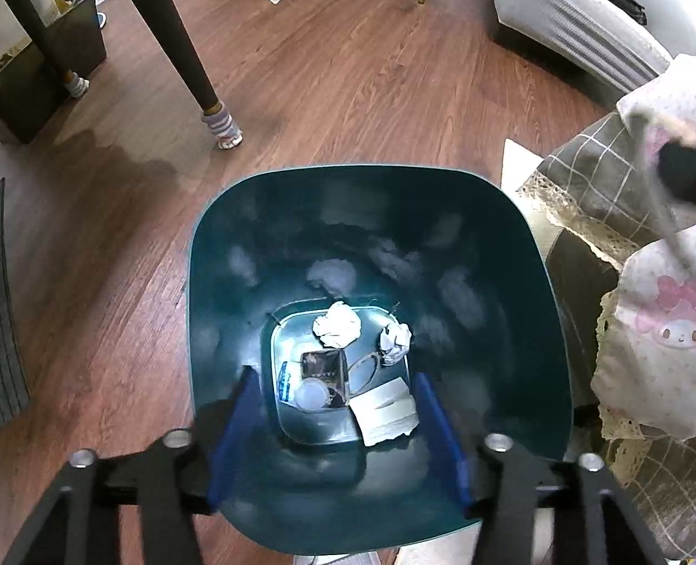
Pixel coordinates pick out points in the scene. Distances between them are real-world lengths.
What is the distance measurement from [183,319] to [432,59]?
32.08 inches

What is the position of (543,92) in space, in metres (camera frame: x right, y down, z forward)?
(0.570, -0.550, 0.748)

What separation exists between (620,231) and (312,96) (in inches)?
23.14

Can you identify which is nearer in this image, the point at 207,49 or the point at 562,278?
the point at 562,278

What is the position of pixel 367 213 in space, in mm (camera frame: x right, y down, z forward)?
(15, -53, 257)

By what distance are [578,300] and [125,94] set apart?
37.49 inches

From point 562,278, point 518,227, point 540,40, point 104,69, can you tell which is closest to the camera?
point 518,227

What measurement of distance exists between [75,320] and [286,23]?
86.1 cm

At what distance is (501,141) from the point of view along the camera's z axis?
0.633m

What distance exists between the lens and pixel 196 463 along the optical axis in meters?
0.068

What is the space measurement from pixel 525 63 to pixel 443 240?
0.963m

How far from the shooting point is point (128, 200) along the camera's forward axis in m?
0.484

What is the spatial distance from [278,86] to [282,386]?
22.72 inches

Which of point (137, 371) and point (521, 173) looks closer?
point (137, 371)

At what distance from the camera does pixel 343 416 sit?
0.405 meters

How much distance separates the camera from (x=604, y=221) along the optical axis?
24.1 centimetres

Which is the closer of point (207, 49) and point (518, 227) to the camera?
point (518, 227)

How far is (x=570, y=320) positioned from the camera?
0.358 meters

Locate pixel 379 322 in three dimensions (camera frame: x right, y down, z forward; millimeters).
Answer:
(43, 55, 456)

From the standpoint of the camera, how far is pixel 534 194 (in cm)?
32.5

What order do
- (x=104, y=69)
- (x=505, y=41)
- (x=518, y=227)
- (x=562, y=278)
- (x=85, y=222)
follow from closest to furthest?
(x=518, y=227)
(x=562, y=278)
(x=85, y=222)
(x=104, y=69)
(x=505, y=41)

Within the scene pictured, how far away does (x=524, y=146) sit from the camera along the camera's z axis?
25.26 inches

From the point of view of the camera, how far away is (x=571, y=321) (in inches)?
14.05
